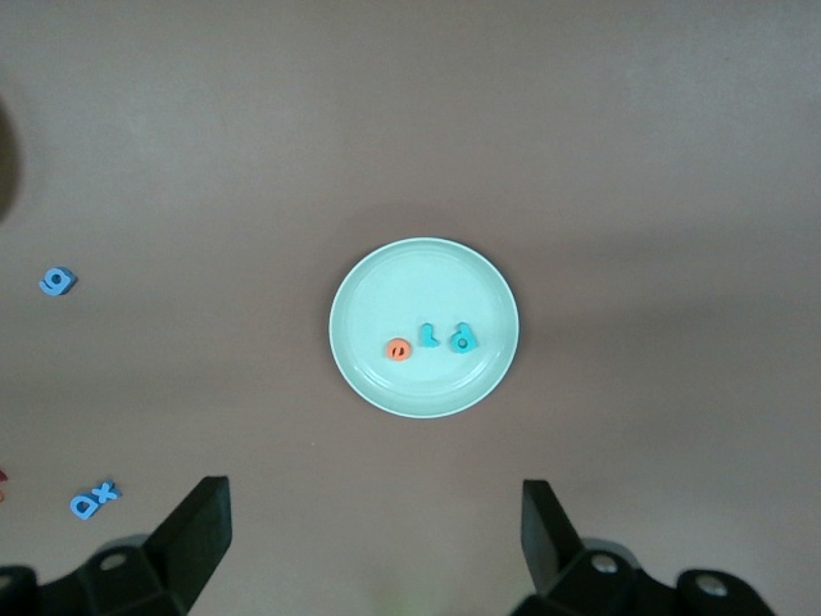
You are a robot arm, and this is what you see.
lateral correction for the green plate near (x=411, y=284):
right
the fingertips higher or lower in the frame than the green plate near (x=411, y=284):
lower
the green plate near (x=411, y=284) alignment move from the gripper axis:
right by 0.5 in, then up by 1.8 in
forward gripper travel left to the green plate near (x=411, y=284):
14.6 in
